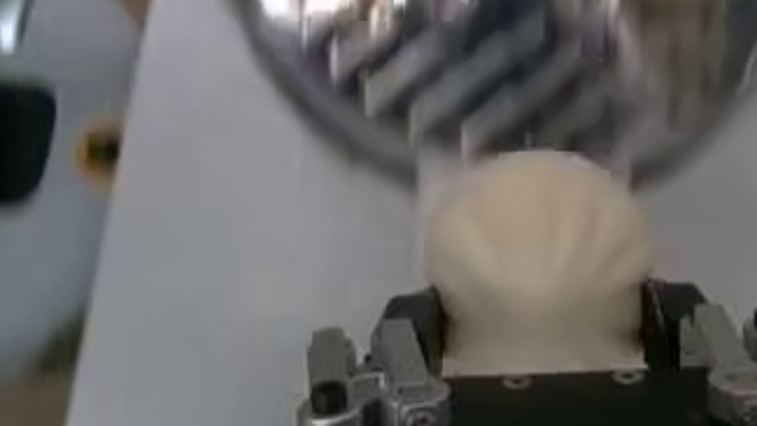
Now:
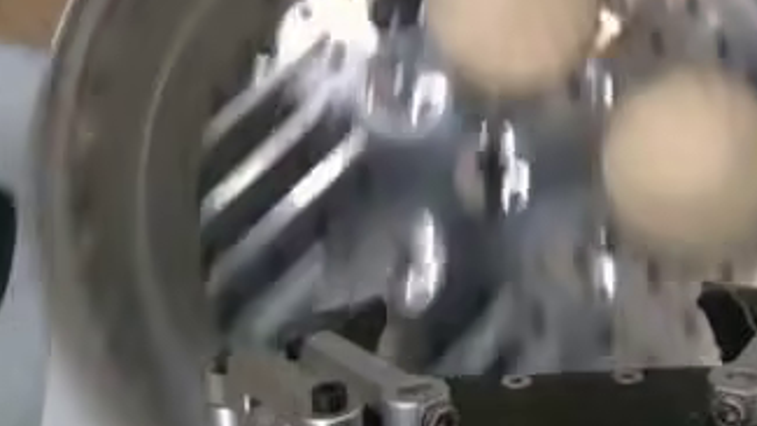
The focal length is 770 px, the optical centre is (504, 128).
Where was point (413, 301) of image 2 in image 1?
[451, 16]
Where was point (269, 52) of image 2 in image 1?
out of view
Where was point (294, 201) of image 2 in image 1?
out of view
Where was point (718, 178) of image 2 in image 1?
out of view
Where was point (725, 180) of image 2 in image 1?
out of view
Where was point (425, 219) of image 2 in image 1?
out of view
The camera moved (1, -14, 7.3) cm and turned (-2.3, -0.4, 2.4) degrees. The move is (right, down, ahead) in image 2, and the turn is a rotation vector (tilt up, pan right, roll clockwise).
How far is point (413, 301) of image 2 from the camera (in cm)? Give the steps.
In image 1: (451, 16)
Lens distortion: small
Corrected for the turn = (451, 16) rotated by (2.3, 0.4, -2.4) degrees = (451, -13)
Shift in y = -13 - 301 = -314 px
Pixels from centre = -13 - 128 = -141 px
Depth = (focal length × move down - pixels from centre × move ahead) / shift = (770 × (-14) - (-141) × 7.3) / (-314) = (-10780 - (-1029.3)) / (-314) = -9750.7 / (-314) = 31.1 cm
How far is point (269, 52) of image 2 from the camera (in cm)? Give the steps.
In image 1: out of view, so can't triangulate
Depth ≈ 32.8 cm
